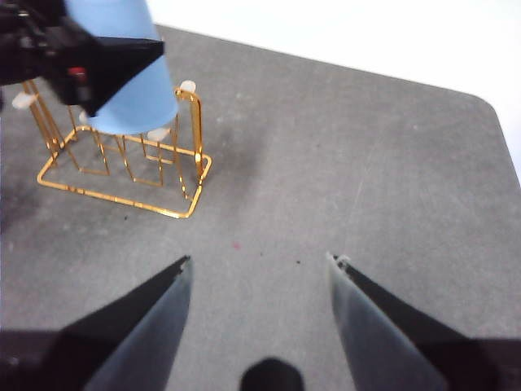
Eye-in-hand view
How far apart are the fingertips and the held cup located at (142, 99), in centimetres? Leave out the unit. 24.8
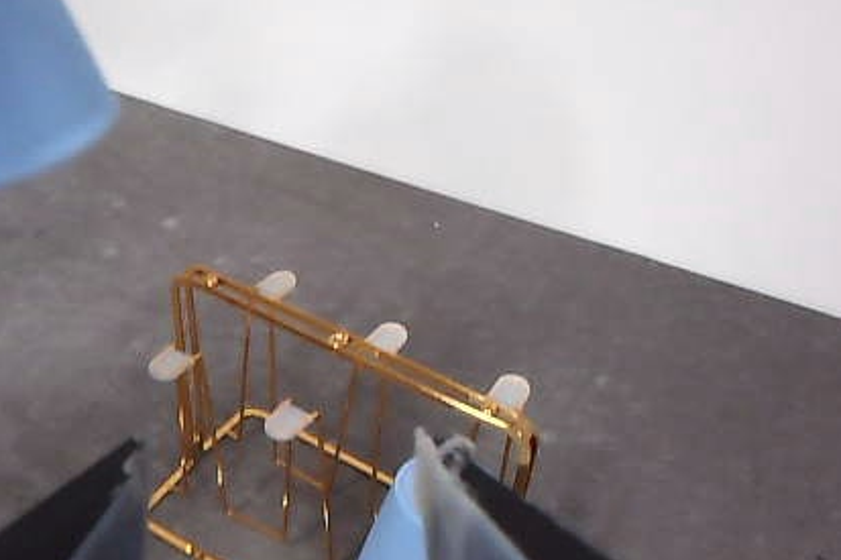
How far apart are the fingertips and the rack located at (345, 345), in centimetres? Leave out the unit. 36.0
